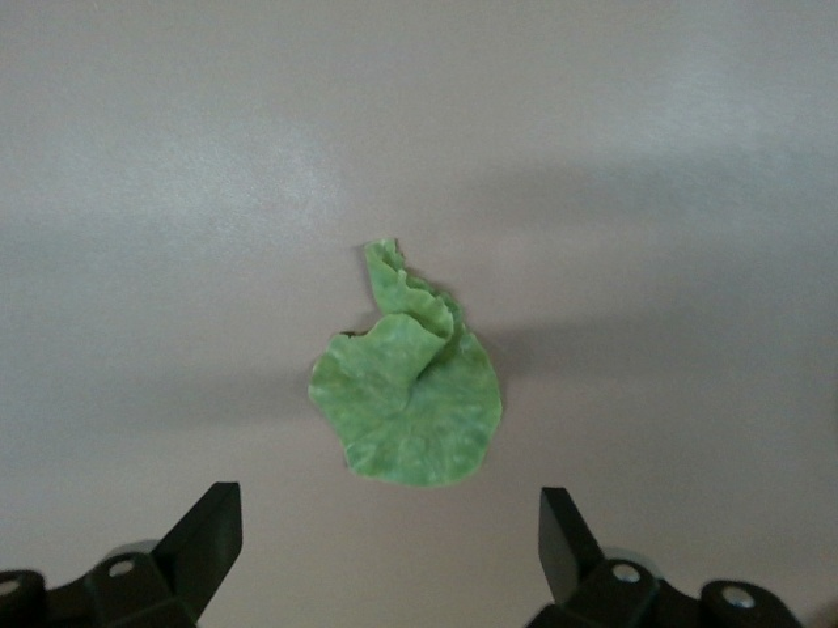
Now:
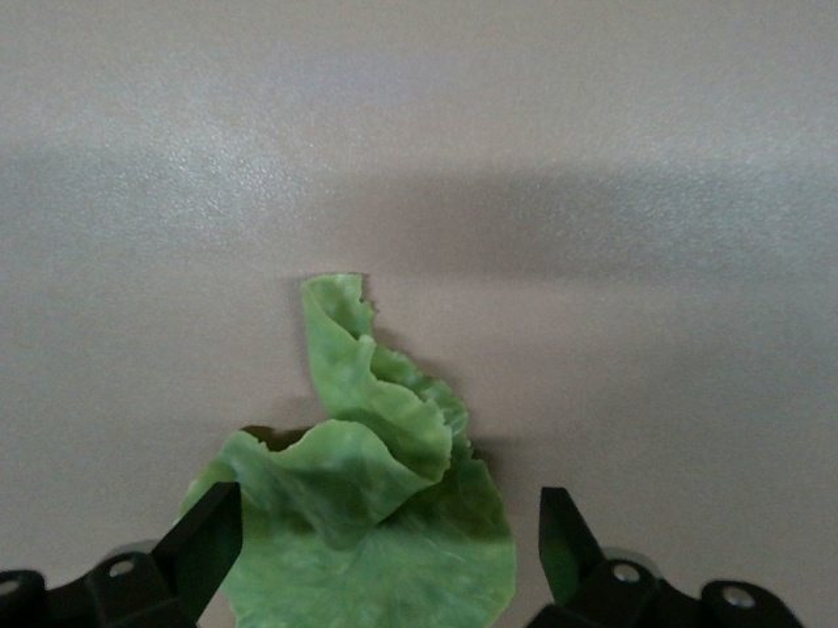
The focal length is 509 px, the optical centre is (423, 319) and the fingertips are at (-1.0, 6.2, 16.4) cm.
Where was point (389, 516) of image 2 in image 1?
[425, 370]
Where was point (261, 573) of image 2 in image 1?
[357, 412]
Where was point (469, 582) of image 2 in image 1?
[475, 409]
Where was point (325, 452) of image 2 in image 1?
[387, 332]
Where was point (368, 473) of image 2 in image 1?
[411, 340]
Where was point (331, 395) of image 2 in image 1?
[386, 305]
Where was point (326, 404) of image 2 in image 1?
[384, 311]
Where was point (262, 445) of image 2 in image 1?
[351, 339]
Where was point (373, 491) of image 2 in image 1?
[415, 351]
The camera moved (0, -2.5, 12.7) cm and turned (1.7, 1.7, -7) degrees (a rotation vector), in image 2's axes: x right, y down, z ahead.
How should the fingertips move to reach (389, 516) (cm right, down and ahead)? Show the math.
Same point in image 1: (425, 370)
Lens distortion: small
Without the rotation = (425, 370) rotated by (-1.7, -1.7, 7) degrees = (403, 384)
Disparity in y = 384 − 516 = -132 px
Pixels from centre = 384 − 319 = 65 px
Depth = (focal length × move down − pixels from centre × move ahead) ÷ disparity = (509 × (-2.5) − 65 × 12.7) ÷ (-132) = (-1272.5 − 825.5) ÷ (-132) = -2098 ÷ (-132) = 15.9 cm
Right of the camera = (x − centre x) × depth ÷ focal length = (389 − 423) × 15.9 ÷ 509 = -1.1 cm
Down from the camera = (y − centre y) × depth ÷ focal length = (516 − 319) × 15.9 ÷ 509 = 6.2 cm
From the fingertips = (right, down, depth) − fingertips = (-1.1, 6.2, 15.9) − (-1.0, 6.2, 16.4) = (-0.1, 0.0, -0.5) cm
Would the fingertips close on that exact spot? yes
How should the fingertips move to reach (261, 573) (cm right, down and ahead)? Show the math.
Same point in image 1: (357, 412)
Lens distortion: small
Without the rotation = (357, 412) rotated by (-1.7, -1.7, 7) degrees = (329, 418)
Disparity in y = 418 − 573 = -155 px
Pixels from centre = 418 − 319 = 99 px
Depth = (focal length × move down − pixels from centre × move ahead) ÷ disparity = (509 × (-2.5) − 99 × 12.7) ÷ (-155) = (-1272.5 − 1257.3) ÷ (-155) = -2529.8 ÷ (-155) = 16.3 cm
Right of the camera = (x − centre x) × depth ÷ focal length = (261 − 423) × 16.3 ÷ 509 = -5.2 cm
Down from the camera = (y − centre y) × depth ÷ focal length = (573 − 319) × 16.3 ÷ 509 = 8.1 cm
From the fingertips = (right, down, depth) − fingertips = (-5.2, 8.1, 16.3) − (-1.0, 6.2, 16.4) = (-4.2, 1.9, -0.1) cm
Would the fingertips close on that exact spot? no
